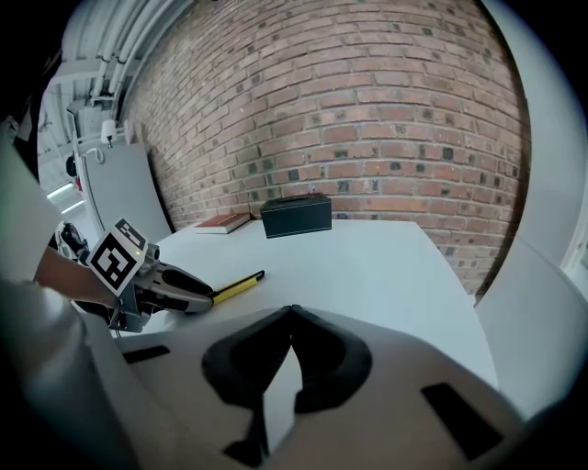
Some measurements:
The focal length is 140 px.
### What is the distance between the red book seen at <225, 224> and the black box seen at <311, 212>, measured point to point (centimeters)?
Roughly 36.2 centimeters in a straight line.

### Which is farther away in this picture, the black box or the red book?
The more distant is the red book.

